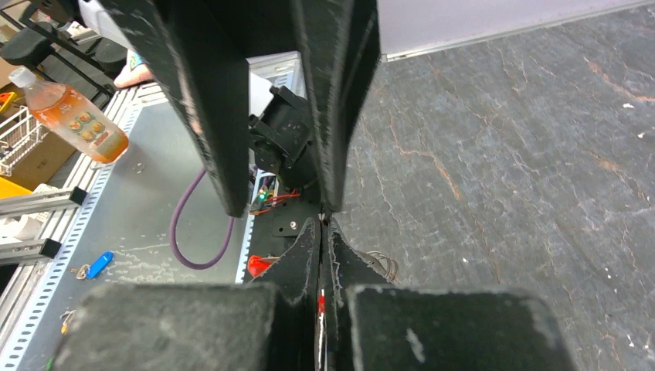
Question: Check the photo: how much farther is the point at (x=621, y=140) than the point at (x=327, y=19)? Report lengths in centimetres. Format: JSON
Answer: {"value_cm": 29.4}

Question: Check whether the distance from the camera to the point at (x=100, y=100) exceeds 430 centimetres. Format: JSON
Answer: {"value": false}

Question: How long would a straight line from the point at (x=237, y=273) to the point at (x=327, y=19) be? Report lengths in centimetres. Format: JSON
Answer: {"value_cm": 41.1}

